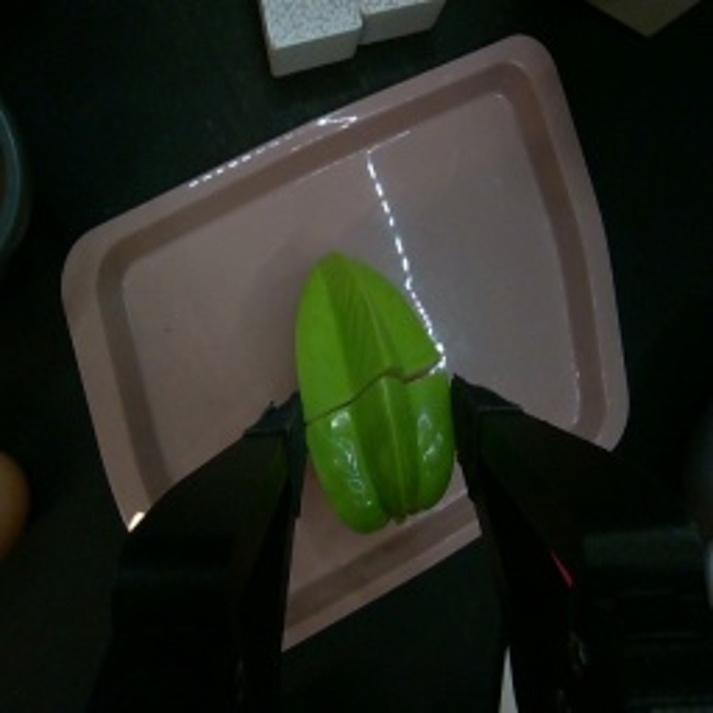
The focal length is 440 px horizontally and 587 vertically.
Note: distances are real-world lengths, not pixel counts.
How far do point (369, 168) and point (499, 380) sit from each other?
0.341ft

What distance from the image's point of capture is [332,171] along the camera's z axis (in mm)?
209

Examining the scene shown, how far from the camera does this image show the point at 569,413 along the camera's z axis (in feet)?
0.76

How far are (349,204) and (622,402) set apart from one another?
16.1 cm

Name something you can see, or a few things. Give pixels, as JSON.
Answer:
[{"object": "pale pink plate", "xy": [168, 279]}, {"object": "green starfruit", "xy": [371, 419]}]

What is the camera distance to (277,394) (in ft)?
0.68

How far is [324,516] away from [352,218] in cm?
10.8

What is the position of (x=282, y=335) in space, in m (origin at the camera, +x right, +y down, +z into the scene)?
(-0.036, -0.007, 0.207)

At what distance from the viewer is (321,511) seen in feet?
0.69

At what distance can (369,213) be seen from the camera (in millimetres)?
212

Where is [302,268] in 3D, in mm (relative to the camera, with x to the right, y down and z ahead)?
(-27, -30, 208)

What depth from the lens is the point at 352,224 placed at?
0.21m

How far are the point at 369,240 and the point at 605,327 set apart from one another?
12.7cm

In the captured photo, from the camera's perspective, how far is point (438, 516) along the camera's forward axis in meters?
0.22

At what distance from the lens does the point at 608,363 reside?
0.23 meters
